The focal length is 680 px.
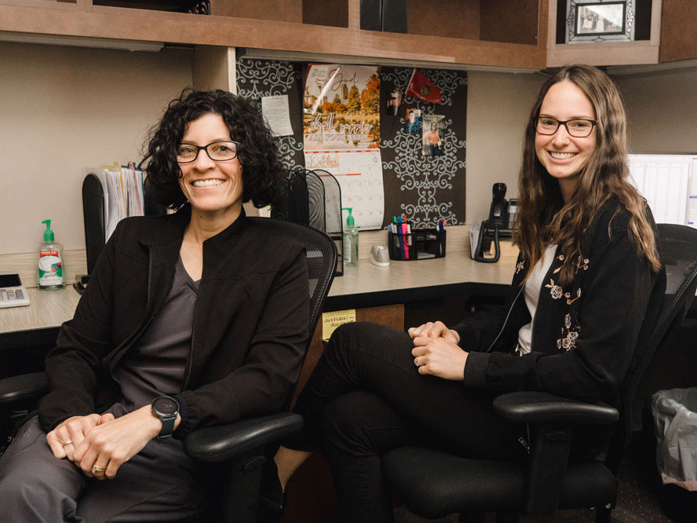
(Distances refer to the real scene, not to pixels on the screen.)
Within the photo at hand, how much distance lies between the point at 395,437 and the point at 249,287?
43cm

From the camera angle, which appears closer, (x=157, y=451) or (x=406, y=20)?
(x=157, y=451)

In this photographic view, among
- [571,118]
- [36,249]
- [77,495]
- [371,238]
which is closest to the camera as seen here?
[77,495]

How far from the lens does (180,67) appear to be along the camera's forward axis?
2258 mm

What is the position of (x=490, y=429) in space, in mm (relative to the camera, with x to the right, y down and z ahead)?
(283, 334, 1341)

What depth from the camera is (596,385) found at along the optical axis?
48.7 inches

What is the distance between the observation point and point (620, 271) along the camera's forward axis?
1.25 metres

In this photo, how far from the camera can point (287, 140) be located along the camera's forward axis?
237cm

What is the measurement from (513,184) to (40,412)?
2.08 metres

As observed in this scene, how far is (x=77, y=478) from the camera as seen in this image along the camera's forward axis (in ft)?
3.79

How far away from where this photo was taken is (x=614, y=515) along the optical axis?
212 cm

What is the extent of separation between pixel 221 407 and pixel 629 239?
81 centimetres

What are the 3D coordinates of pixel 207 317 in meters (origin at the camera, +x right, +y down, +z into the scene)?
(-0.28, 0.11, 1.36)

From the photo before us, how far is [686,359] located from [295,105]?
176 cm

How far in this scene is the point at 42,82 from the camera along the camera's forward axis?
6.88 feet

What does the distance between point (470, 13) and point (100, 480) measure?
219 centimetres

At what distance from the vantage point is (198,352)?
1344 mm

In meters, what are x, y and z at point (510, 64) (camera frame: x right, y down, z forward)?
(0.56, -0.68, 2.31)

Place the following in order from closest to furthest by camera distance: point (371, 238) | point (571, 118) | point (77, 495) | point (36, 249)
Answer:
point (77, 495) → point (571, 118) → point (36, 249) → point (371, 238)

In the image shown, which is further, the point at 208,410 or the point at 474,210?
the point at 474,210

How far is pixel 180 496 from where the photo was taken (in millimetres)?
1192

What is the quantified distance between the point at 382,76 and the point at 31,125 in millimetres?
1199

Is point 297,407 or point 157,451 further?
point 297,407
